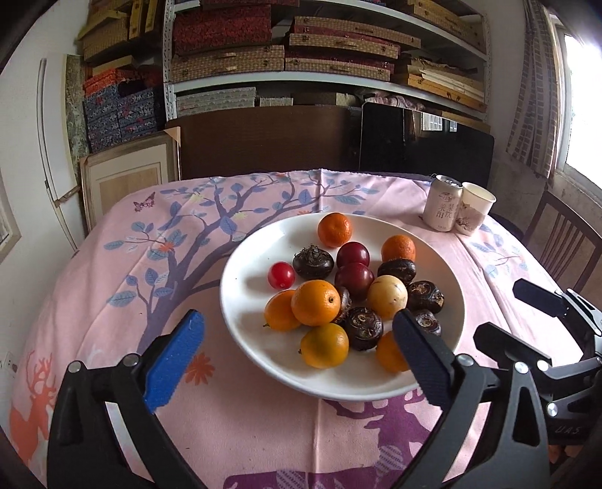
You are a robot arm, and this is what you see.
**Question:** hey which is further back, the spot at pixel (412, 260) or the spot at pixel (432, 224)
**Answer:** The spot at pixel (432, 224)

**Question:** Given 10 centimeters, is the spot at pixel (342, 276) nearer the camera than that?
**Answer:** No

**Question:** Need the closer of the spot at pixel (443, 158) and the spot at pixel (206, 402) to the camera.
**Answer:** The spot at pixel (206, 402)

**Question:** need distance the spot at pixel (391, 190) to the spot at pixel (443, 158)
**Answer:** 92.2 centimeters

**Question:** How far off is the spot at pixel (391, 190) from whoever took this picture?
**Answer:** 48.1 centimeters

